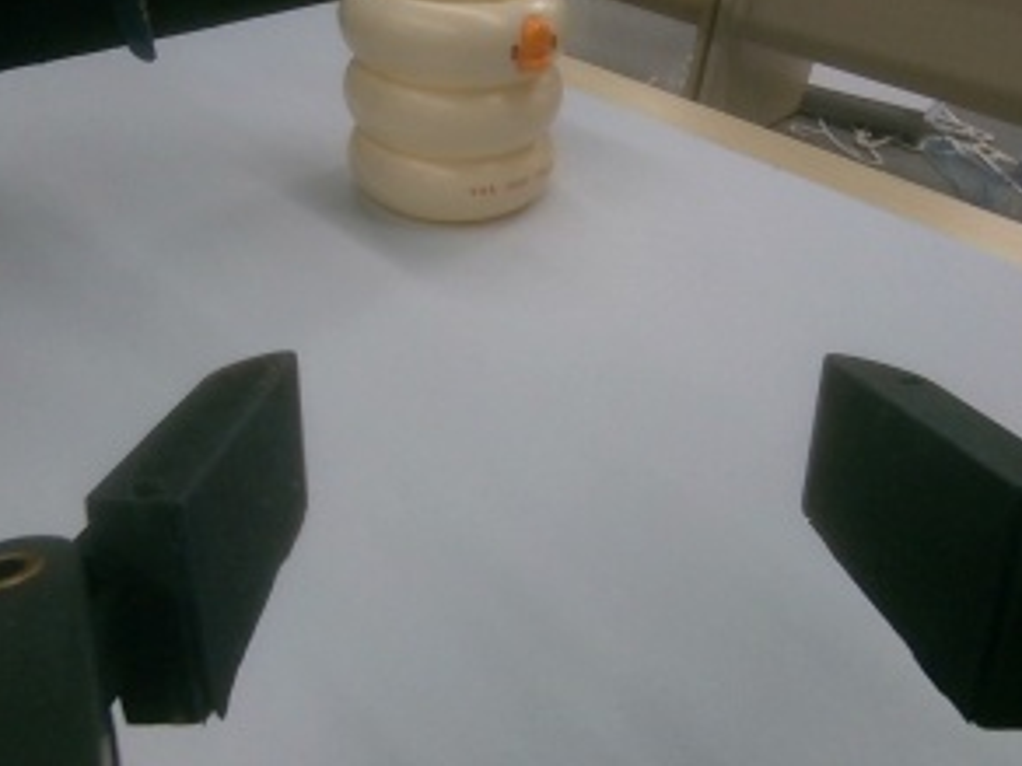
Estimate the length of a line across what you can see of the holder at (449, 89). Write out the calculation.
True size ≈ 9.9 cm
Edge pixels: (344, 89), (561, 89)
Size in the image = 561 - 344 = 217 px
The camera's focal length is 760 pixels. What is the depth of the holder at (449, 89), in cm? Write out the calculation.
Distance = focal length · true size / size in the image = 760 · 9.9 / 217 = 34.7 cm
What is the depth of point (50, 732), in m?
0.047
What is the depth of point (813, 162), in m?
0.486
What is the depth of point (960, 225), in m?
0.428
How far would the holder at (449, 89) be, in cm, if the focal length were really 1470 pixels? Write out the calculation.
Distance = focal length · true size / size in the image = 1470 · 9.9 / 217 = 67.1 cm
